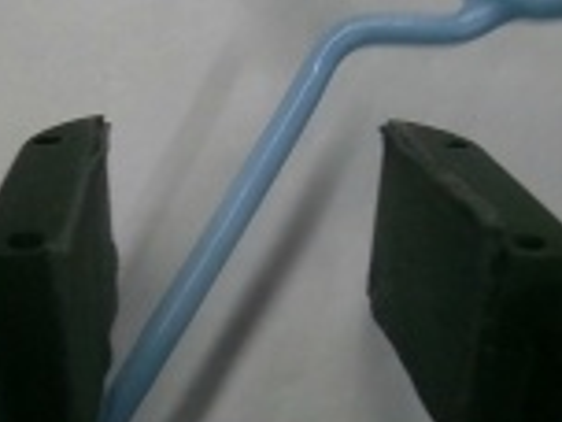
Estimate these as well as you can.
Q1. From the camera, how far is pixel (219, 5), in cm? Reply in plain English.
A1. The z-distance from the camera to pixel (219, 5) is 14.0 cm.

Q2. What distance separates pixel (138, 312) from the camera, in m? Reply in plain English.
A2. From the lens, pixel (138, 312) is about 0.119 m away.

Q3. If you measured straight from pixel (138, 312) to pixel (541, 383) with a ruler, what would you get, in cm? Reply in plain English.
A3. Pixel (541, 383) lies at a distance from pixel (138, 312) of about 6.1 cm.

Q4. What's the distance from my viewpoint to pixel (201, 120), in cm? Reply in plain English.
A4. The estimated depth of pixel (201, 120) from the camera is 13.2 cm.

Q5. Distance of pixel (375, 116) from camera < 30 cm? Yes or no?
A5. yes

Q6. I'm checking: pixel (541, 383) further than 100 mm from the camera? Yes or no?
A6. no

